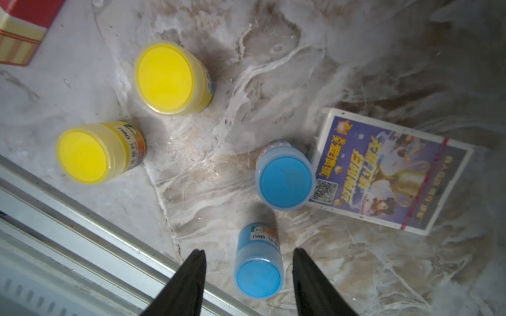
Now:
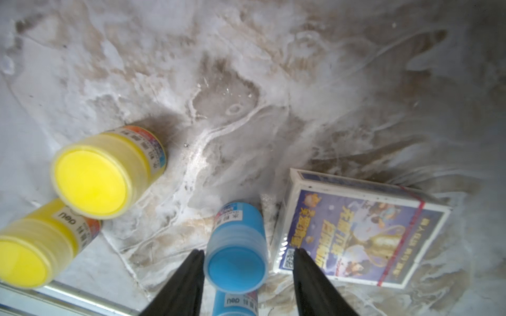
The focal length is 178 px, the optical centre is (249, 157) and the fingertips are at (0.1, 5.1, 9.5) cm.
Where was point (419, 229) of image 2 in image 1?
[443, 167]
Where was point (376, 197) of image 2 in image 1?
[403, 129]
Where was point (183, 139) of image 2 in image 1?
[230, 74]
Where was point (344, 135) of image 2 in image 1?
[372, 79]
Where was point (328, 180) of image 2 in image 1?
[358, 114]
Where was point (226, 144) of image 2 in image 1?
[266, 82]
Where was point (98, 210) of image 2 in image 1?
[164, 106]
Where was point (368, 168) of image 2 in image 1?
[393, 114]
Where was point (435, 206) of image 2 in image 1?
[458, 143]
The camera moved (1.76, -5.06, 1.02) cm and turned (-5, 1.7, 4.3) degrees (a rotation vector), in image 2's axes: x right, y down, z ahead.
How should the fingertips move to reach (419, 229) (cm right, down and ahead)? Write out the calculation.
Same point in image 1: (443, 167)
Lens distortion: small
Without the rotation = (443, 167) rotated by (5, -1.7, -4.3) degrees = (432, 137)
Shift in y = 137 - 229 = -92 px
Pixels from centre = 137 - 157 = -20 px
Depth = (focal length * move down - pixels from centre * move ahead) / shift = (178 * (-5.06) - (-20) * 1.02) / (-92) = (-900.68 - (-20.4)) / (-92) = -880.28 / (-92) = 9.6 cm
Right of the camera: about 9.2 cm
Down from the camera: about 3.6 cm
Offset = (right, down, depth) - fingertips = (9.2, 3.6, 9.6) - (0.1, 5.1, 9.5) = (9.1, -1.5, 0.1) cm
Between the fingers? no
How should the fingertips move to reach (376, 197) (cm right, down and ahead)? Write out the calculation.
Same point in image 1: (403, 129)
Lens distortion: small
Without the rotation = (403, 129) rotated by (5, -1.7, -4.3) degrees = (394, 102)
Shift in y = 102 - 197 = -95 px
Pixels from centre = 102 - 157 = -55 px
Depth = (focal length * move down - pixels from centre * move ahead) / shift = (178 * (-5.06) - (-55) * 1.02) / (-95) = (-900.68 - (-56.1)) / (-95) = -844.58 / (-95) = 8.9 cm
Right of the camera = (x - centre x) * depth / focal length = (376 - 249) * 8.9 / 178 = 6.3 cm
Down from the camera = (y - centre y) * depth / focal length = (197 - 157) * 8.9 / 178 = 2.0 cm
Offset = (right, down, depth) - fingertips = (6.3, 2.0, 8.9) - (0.1, 5.1, 9.5) = (6.2, -3.1, -0.6) cm
Between the fingers? no
